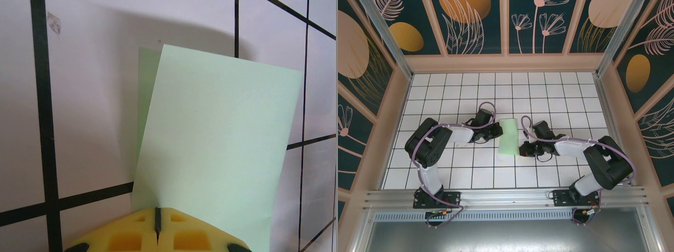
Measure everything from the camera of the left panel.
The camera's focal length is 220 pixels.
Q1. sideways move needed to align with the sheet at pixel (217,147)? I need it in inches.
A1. 1.0 in to the right

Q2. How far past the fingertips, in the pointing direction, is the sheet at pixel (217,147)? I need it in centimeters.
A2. 1.4 cm

